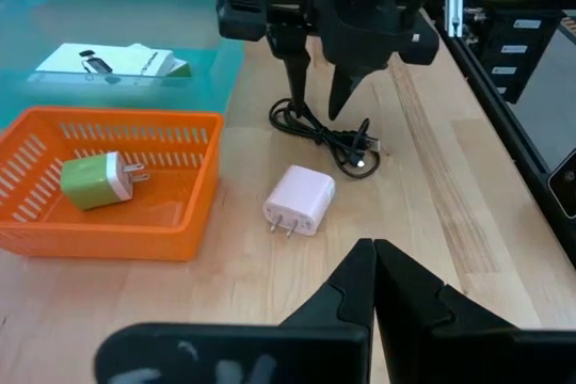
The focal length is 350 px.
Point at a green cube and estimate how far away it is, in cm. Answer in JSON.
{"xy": [94, 178], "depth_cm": 25.1}
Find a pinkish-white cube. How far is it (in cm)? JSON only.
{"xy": [300, 200], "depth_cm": 25.6}
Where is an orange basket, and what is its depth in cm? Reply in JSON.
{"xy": [195, 218], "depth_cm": 22.3}
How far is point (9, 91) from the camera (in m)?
0.292
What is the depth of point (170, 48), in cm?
44.0
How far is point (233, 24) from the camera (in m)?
0.245
